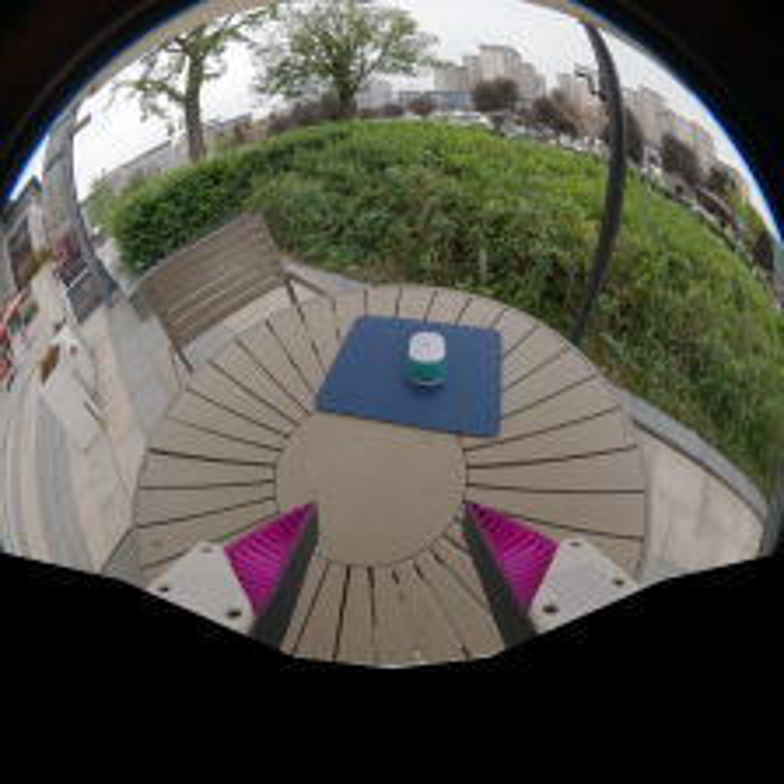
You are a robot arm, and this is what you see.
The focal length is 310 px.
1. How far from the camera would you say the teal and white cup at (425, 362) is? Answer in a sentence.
From the lens, the teal and white cup at (425, 362) is about 415 millimetres away.
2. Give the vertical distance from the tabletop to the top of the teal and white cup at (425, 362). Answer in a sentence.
The top of the teal and white cup at (425, 362) is 41 millimetres above the tabletop.
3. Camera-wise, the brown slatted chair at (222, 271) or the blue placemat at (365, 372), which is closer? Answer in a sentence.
Between the brown slatted chair at (222, 271) and the blue placemat at (365, 372), the one closer to the camera is the blue placemat.
